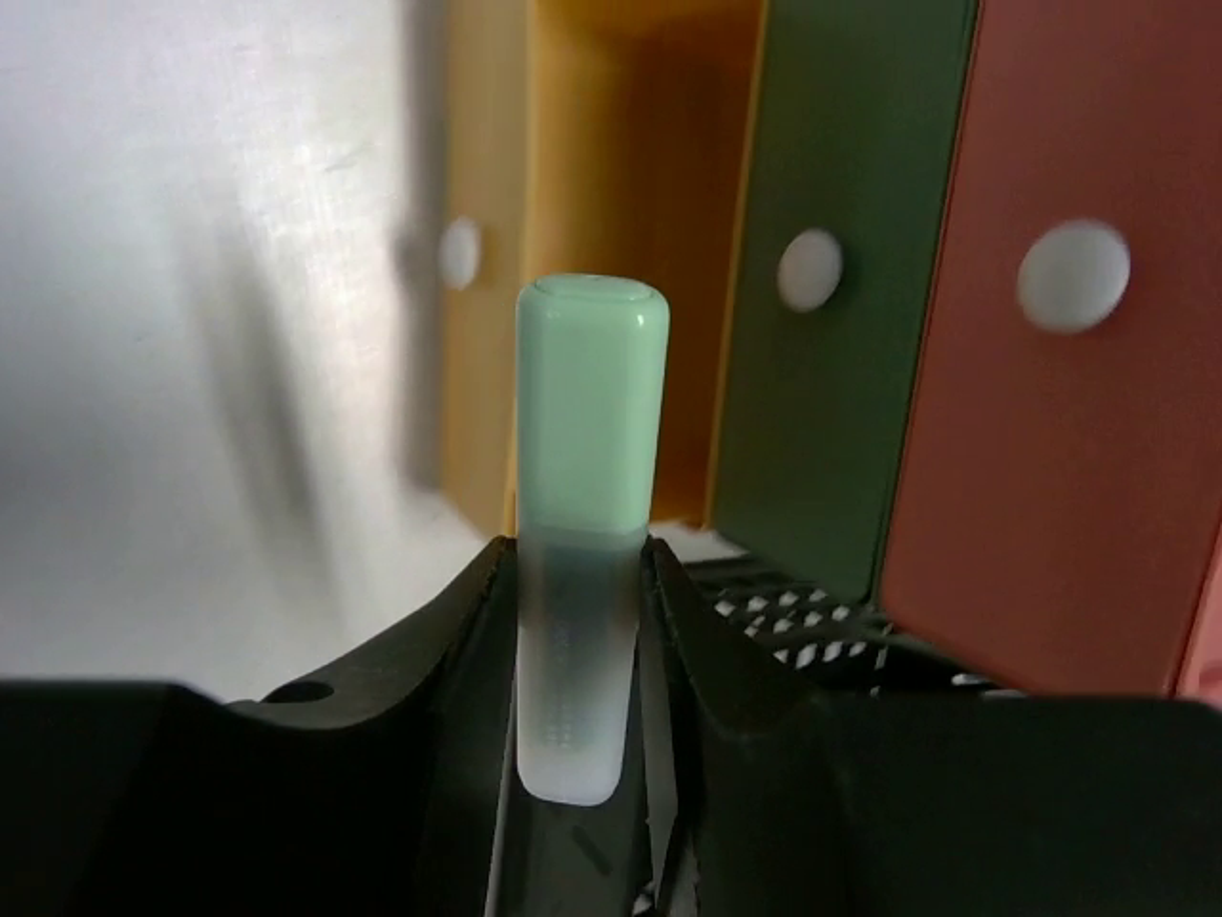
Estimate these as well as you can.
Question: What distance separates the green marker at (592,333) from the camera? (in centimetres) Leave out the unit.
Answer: 11.2

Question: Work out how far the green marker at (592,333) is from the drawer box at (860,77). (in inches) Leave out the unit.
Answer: 5.5

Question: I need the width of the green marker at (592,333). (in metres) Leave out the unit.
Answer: 0.022

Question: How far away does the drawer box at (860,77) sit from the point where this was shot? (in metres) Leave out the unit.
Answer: 0.198

